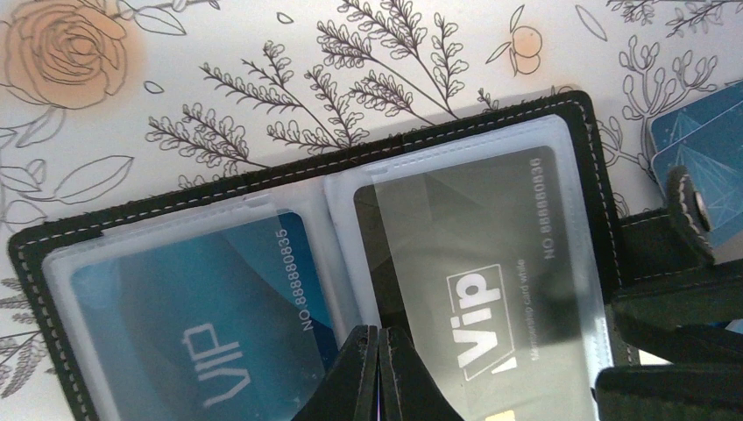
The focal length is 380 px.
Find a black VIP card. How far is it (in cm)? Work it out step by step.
Position in the image: (463, 223)
Endpoints: (380, 313), (573, 281)
Size in pixels = √((573 − 380)² + (313 − 281)²) = 196 px
True size ≈ 5.4 cm
Depth = focal length × true size ÷ size in pixels = 380 × 5.4 ÷ 196 = 10.5 cm
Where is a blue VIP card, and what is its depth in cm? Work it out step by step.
Position in the image: (205, 310)
Endpoints: (100, 364), (325, 306)
Size in pixels = √((325 − 100)² + (364 − 306)²) = 232 px
True size ≈ 5.9 cm
Depth = focal length × true size ÷ size in pixels = 380 × 5.9 ÷ 232 = 9.7 cm
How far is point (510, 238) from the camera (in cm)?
10.2
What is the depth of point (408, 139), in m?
0.105
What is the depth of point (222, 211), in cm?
9.8
